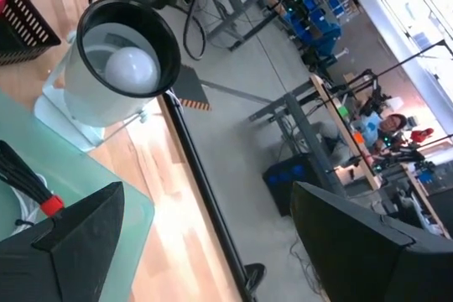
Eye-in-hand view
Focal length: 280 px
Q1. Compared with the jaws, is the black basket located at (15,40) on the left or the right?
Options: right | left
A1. left

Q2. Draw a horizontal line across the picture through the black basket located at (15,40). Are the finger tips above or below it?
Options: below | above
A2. below

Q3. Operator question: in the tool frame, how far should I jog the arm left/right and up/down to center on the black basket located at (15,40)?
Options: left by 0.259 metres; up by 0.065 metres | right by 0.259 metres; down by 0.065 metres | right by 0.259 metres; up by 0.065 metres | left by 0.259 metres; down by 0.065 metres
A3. left by 0.259 metres; up by 0.065 metres

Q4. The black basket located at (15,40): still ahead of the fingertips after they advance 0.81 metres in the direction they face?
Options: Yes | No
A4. No

